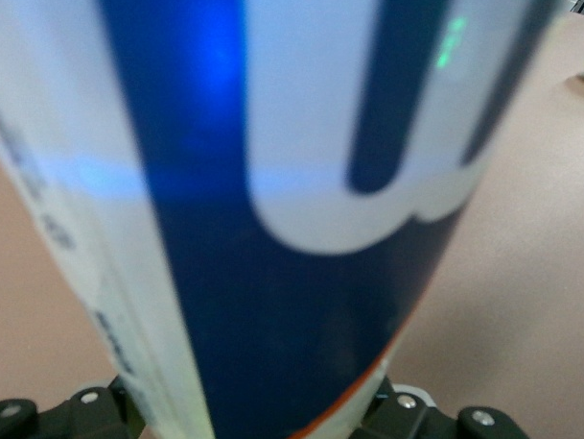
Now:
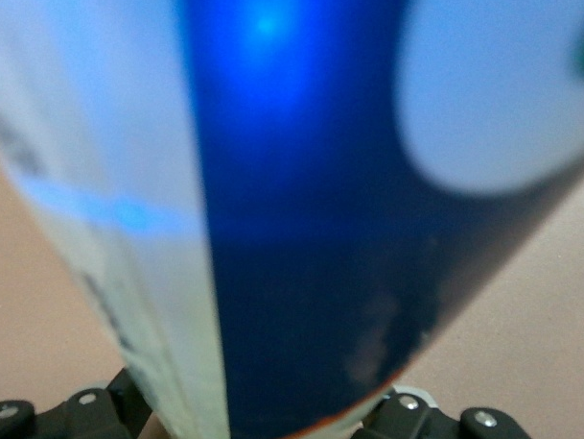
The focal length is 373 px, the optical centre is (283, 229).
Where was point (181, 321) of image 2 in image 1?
hidden
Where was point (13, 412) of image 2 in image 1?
on the gripper
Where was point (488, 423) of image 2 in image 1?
on the gripper
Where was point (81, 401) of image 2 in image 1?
on the gripper
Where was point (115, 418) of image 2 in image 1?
on the gripper
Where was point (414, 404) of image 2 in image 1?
on the gripper
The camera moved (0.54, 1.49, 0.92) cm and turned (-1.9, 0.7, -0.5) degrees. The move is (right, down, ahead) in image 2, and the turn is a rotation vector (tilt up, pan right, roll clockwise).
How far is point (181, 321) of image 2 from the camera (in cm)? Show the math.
Match in image 1: hidden, so can't triangulate
Estimated depth ≈ 22.9 cm
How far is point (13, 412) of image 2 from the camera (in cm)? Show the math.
Match in image 1: it moves with the camera, so can't triangulate
Estimated depth ≈ 10.0 cm
